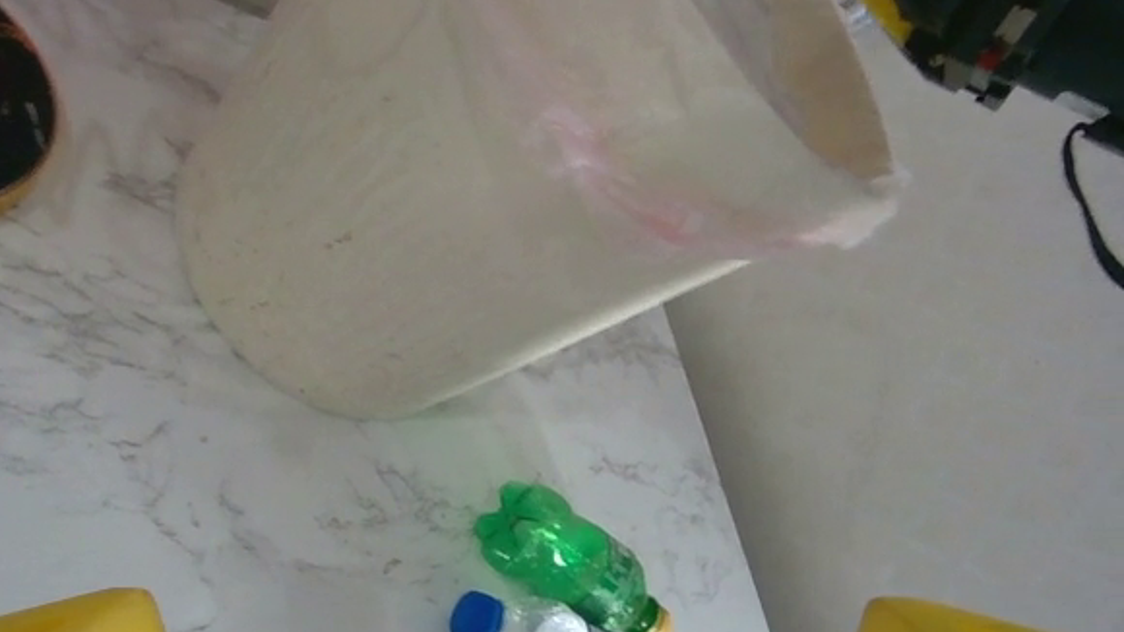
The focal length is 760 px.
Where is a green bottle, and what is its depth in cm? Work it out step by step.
Location: (535, 539)
Opposite edges: (558, 599), (603, 531)
Apparent size = sqrt((603 - 558)^2 + (599 - 531)^2) = 82 px
True size: about 5.2 cm
Distance from the camera = focal length * true size / apparent size = 760 * 5.2 / 82 = 48.2 cm
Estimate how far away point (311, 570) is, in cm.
40.2
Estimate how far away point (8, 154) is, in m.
0.35
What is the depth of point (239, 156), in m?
0.35
